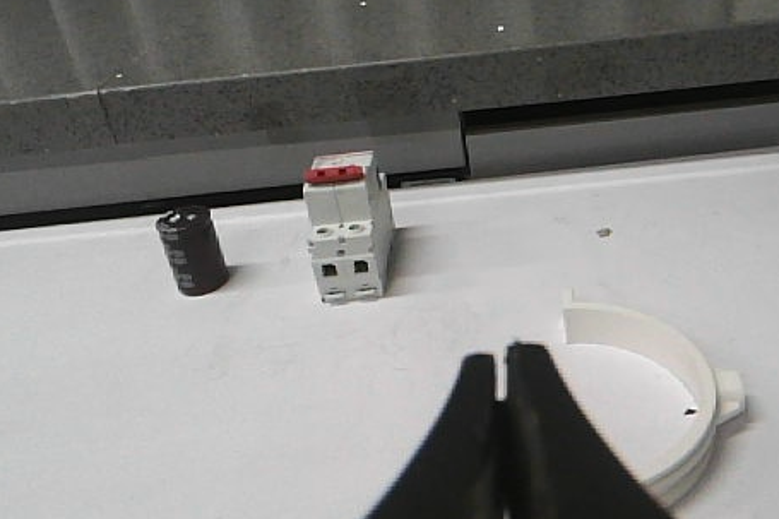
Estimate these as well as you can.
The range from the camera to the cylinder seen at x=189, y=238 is 0.486 m.
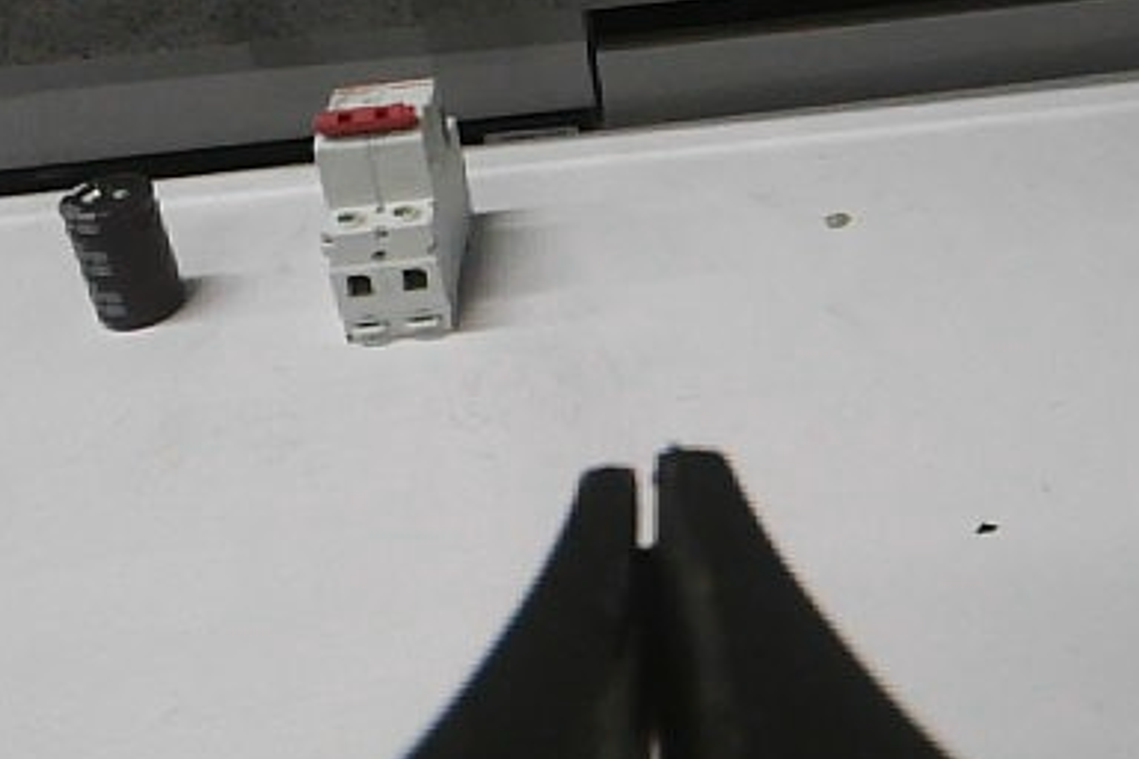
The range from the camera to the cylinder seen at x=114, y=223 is 0.483 m.
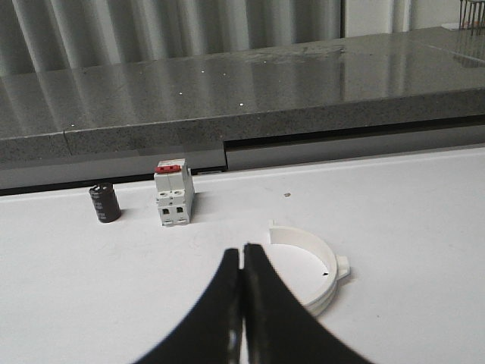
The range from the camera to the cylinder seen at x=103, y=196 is 0.486 m.
